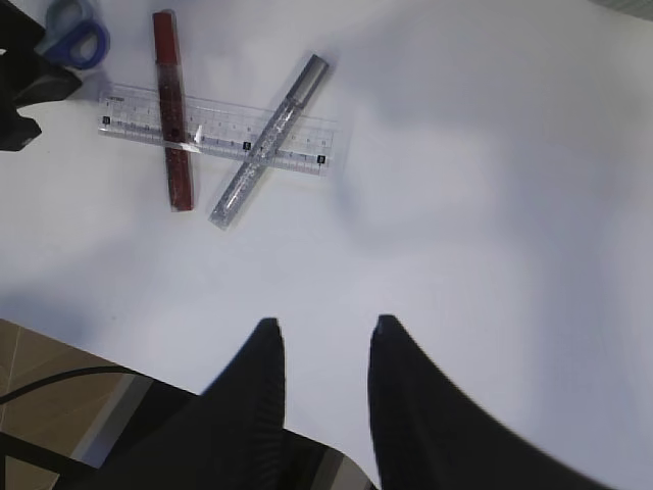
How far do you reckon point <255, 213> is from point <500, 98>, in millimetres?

173 millimetres

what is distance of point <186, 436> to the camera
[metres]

0.072 metres

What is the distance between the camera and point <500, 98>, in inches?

11.9 inches

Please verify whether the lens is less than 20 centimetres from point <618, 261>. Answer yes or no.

no

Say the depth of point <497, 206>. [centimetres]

31.2 centimetres

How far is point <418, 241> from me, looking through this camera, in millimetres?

324 millimetres

